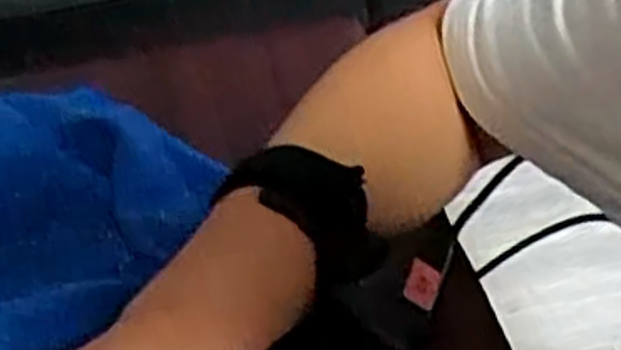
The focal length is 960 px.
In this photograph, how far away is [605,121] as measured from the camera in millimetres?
358

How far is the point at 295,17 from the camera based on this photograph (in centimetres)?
161.3

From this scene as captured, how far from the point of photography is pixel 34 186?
0.420 metres

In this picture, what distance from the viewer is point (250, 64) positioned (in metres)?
1.589

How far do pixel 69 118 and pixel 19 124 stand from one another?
2.5 cm

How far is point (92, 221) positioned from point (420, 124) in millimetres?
151

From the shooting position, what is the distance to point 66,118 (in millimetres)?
458

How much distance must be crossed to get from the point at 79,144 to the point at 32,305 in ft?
0.325

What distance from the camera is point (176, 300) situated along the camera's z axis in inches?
13.26

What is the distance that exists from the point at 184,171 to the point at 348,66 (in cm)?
8.9

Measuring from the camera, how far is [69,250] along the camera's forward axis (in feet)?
1.310

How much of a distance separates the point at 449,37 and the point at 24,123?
0.659 feet

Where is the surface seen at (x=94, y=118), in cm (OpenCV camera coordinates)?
(-10.6, -2.8, 46.2)

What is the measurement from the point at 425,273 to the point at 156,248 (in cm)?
11.4

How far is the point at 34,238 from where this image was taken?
398 millimetres

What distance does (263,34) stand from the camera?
1.571 metres

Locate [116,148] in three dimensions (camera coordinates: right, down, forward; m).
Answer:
(-0.092, -0.013, 0.449)

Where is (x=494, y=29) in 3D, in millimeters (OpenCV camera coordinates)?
(75, -60, 404)
